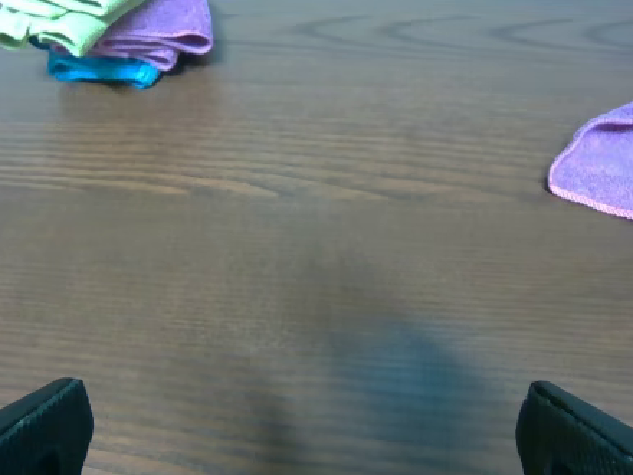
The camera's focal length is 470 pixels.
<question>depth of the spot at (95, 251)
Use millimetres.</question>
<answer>Around 283 millimetres.</answer>
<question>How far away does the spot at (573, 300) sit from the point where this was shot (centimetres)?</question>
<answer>Around 26.2 centimetres.</answer>
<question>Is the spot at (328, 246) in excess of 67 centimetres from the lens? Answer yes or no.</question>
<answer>No.</answer>
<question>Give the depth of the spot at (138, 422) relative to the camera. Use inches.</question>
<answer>Around 8.4 inches.</answer>
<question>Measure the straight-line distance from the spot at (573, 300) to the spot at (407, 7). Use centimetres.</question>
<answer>Around 38.7 centimetres.</answer>
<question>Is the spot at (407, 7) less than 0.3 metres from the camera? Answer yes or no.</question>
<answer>No.</answer>
